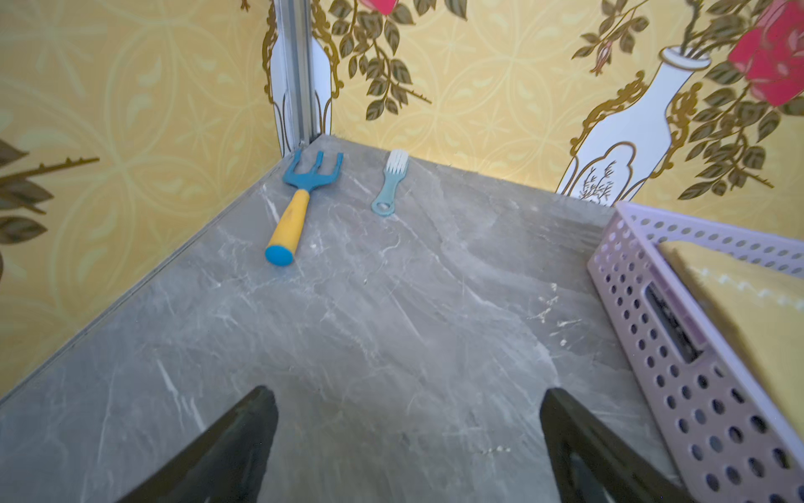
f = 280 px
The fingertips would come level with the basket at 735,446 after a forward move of 0.033 metres.
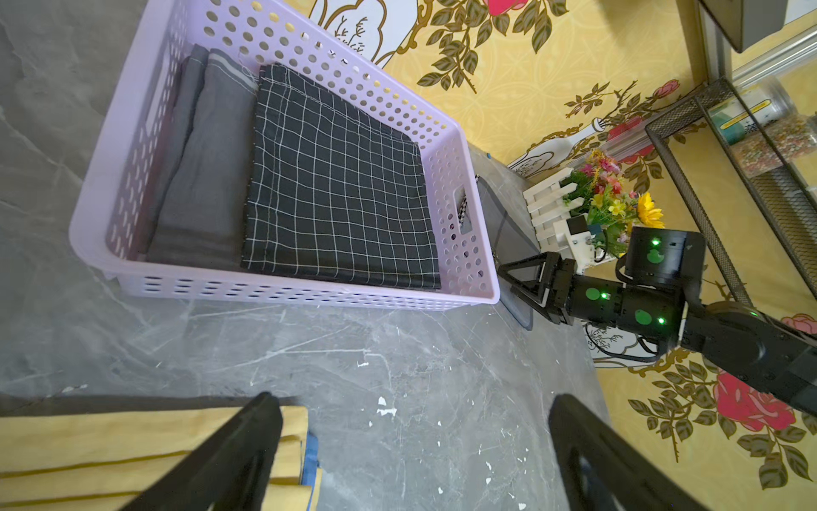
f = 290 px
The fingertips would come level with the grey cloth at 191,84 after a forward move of 0.213 metres.
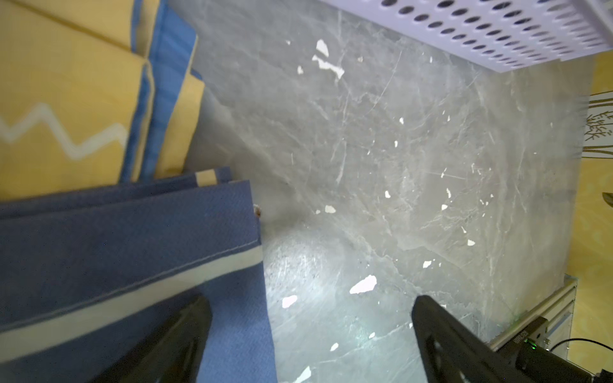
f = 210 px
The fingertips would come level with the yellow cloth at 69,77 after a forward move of 0.012 metres.
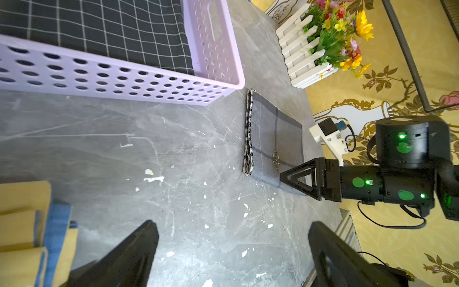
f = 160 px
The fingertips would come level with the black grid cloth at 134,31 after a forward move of 0.164 metres.
